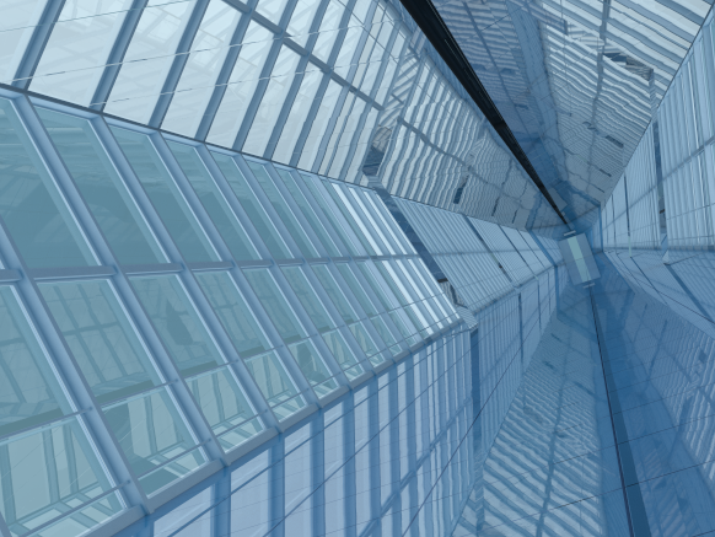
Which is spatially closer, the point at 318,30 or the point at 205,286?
the point at 318,30

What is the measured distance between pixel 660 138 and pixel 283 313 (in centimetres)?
1205

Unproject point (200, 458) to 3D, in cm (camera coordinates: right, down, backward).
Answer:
(-426, 492, -3090)

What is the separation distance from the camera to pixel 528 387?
366 inches

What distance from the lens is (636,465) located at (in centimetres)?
493

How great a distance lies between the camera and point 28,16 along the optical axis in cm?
871

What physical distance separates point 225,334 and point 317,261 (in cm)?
714

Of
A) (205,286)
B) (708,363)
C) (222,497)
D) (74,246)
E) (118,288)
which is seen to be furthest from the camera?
(74,246)

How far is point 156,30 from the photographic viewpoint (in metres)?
9.67

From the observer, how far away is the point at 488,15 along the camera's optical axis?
11.6m

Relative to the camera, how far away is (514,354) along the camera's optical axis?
43.9 feet

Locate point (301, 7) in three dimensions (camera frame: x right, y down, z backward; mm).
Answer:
(-522, -2355, -9430)

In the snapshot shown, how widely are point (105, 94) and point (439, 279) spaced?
14591mm

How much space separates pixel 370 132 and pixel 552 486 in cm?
1424

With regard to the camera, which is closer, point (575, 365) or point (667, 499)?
point (667, 499)

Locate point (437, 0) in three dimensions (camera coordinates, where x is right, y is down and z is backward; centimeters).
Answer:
(80, -258, -1002)

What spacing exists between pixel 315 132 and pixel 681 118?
10.4 metres

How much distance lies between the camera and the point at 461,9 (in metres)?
10.8

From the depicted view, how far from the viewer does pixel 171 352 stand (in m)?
31.3

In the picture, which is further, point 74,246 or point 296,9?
point 74,246

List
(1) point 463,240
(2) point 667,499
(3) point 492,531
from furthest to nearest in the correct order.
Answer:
(1) point 463,240 > (3) point 492,531 > (2) point 667,499

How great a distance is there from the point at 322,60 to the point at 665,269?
496 inches

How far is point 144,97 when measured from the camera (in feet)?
43.0
